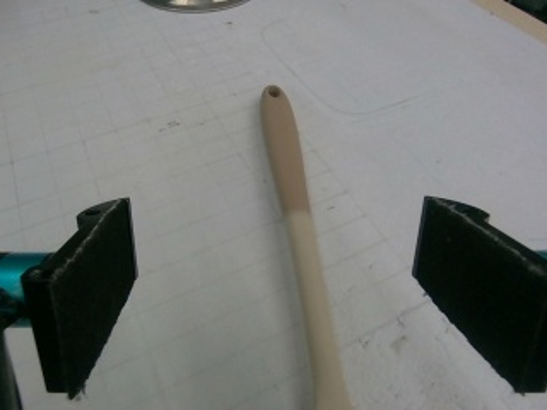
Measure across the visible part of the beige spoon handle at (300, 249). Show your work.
Physical size ≈ 1.6 cm
Edges: (290, 251), (319, 246)
Apparent size = √((319 - 290)² + (251 - 246)²) = 29 px
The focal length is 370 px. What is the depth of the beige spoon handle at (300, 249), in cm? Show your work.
Distance from the camera = focal length · physical size / apparent size = 370 · 1.6 / 29 = 20.4 cm
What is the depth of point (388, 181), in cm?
24.0
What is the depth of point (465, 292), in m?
0.08
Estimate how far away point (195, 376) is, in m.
0.17
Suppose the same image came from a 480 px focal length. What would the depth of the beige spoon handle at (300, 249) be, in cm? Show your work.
Distance from the camera = focal length · physical size / apparent size = 480 · 1.6 / 29 = 26.5 cm
